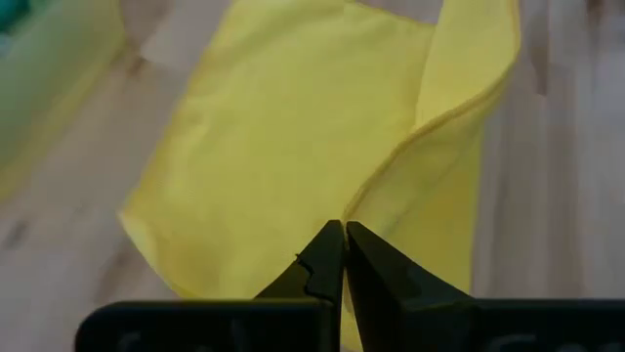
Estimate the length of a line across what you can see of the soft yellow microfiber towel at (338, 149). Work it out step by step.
True span ~ 25.1 cm
Edge pixels: (157, 149), (479, 149)
Span in the image = 479 - 157 = 322 px
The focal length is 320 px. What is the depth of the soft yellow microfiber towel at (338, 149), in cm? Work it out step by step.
Distance from the camera = focal length * true span / span in the image = 320 * 25.1 / 322 = 24.9 cm
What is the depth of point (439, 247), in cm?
22.1
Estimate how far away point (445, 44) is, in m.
0.217
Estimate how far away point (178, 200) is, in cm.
21.3
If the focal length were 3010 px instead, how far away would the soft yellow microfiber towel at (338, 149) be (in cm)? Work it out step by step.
Distance from the camera = focal length * true span / span in the image = 3010 * 25.1 / 322 = 234.6 cm
